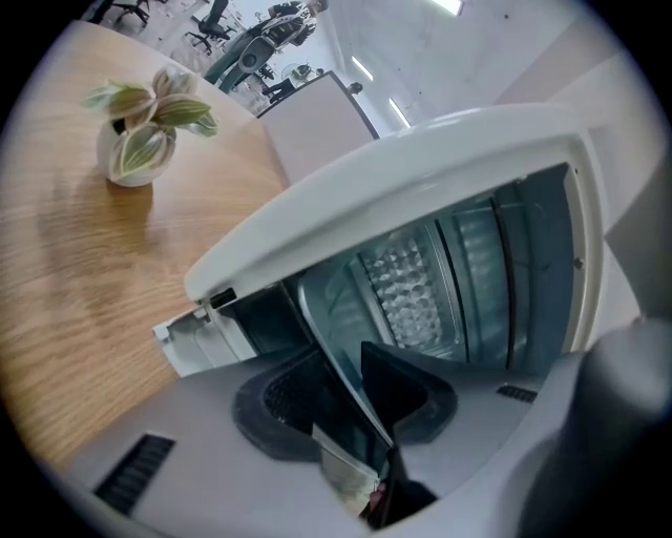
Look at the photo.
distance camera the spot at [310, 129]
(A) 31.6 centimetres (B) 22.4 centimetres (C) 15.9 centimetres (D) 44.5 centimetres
(A) 31.6 centimetres
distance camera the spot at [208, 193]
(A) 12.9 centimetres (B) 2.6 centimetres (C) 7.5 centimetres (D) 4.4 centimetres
(A) 12.9 centimetres
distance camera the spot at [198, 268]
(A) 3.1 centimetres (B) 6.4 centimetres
(B) 6.4 centimetres
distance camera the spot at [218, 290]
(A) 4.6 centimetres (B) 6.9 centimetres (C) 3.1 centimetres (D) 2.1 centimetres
(B) 6.9 centimetres
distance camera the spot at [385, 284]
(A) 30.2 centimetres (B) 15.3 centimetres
(A) 30.2 centimetres
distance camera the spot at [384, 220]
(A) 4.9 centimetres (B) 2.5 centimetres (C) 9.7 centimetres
(A) 4.9 centimetres
